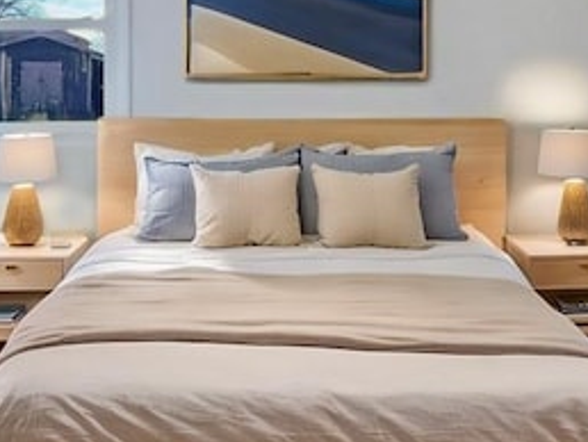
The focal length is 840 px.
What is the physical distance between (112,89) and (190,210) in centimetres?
104

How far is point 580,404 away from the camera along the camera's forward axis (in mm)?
2029

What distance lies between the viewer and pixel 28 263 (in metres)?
3.74

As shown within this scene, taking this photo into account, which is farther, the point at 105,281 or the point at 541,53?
the point at 541,53

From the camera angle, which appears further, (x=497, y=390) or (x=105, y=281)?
(x=105, y=281)

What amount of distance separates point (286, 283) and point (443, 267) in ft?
2.04

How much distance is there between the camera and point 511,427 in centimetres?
202

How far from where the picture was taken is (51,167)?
3.95 m

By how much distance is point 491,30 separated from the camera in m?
4.22

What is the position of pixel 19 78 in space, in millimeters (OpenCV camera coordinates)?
(-1430, -738, 4246)

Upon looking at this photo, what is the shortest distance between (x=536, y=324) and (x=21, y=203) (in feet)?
8.06

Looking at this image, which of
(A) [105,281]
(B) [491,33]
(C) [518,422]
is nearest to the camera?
(C) [518,422]

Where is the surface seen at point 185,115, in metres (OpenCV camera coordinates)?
(-0.55, -0.54, 4.25)

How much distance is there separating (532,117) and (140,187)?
2.01 meters

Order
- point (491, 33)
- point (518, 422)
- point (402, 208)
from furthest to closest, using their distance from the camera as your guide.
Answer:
point (491, 33), point (402, 208), point (518, 422)

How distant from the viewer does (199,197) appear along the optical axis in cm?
349

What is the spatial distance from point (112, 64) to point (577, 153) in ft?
7.62

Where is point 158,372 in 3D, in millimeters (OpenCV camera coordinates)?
(-326, 355, 2063)

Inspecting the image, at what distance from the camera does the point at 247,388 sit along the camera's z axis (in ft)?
6.64

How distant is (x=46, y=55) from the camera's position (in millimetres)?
4230

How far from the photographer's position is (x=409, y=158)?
3701mm

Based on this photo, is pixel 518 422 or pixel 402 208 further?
pixel 402 208

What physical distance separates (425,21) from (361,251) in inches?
57.0
